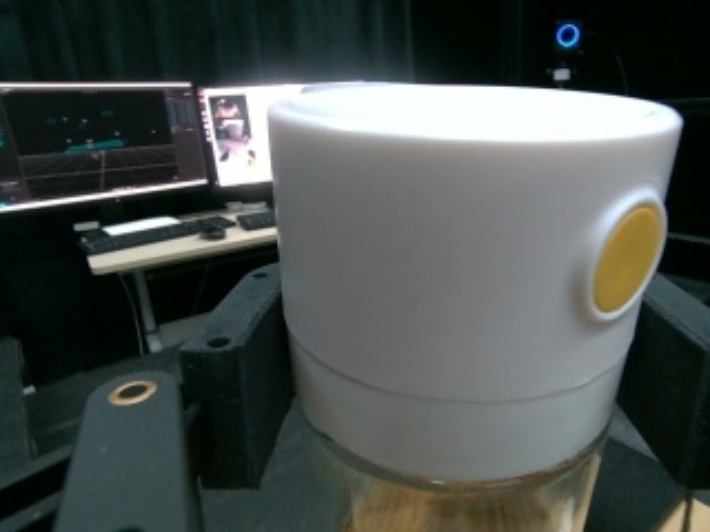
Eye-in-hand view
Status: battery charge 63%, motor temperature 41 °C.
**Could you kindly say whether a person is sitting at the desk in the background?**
No, nobody is sitting there.

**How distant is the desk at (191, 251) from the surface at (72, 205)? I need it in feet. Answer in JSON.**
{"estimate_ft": 1.6}

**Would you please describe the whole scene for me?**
A clear container with a large white lid sits between the dark jaws of a gripper, and the lid has a yellow oval on its side. Behind it, a light-topped desk holds a keyboard and other items, with lit monitors above it. The surroundings are dark, with a curtain at the back and a glowing blue ring at the upper right.

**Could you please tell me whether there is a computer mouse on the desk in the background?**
Yes, there is.

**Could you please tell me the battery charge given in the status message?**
It is 63%.

